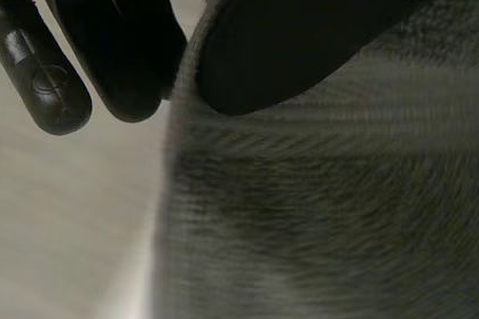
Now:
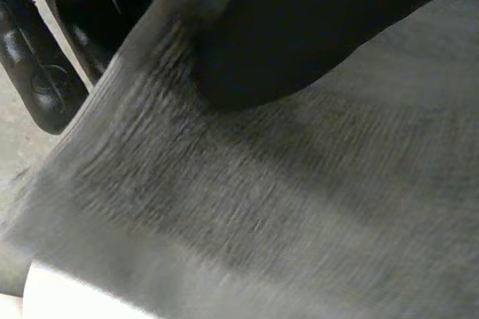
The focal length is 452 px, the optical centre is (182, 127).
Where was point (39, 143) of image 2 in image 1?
[82, 272]
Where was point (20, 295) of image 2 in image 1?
out of view
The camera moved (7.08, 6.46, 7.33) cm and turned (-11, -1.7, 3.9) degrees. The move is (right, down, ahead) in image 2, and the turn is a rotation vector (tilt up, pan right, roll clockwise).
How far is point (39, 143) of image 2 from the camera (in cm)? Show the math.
In image 1: (82, 272)
Lens distortion: small
Without the rotation = (82, 272) rotated by (11, 1.7, -3.9) degrees = (107, 186)
Shift in x = 107 - 39 = 68 px
Pixels from centre = 107 - 182 = -75 px
Depth = (focal length * move right - pixels from centre * move ahead) / shift = (452 * 7.08 - (-75) * 7.33) / 68 = (3200.16 - (-549.75)) / 68 = 3749.91 / 68 = 55.1 cm
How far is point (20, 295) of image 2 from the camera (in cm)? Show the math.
In image 1: out of view, so can't triangulate
Depth by eye ≈ 58.7 cm
